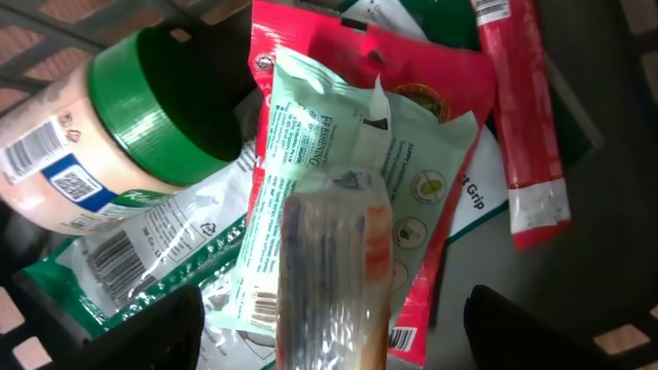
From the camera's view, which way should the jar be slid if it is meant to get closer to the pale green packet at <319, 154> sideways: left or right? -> right
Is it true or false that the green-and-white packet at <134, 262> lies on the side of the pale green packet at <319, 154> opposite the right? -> true
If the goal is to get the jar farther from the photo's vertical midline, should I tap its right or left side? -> right
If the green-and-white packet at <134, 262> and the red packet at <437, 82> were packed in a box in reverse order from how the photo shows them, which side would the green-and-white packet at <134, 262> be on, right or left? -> right
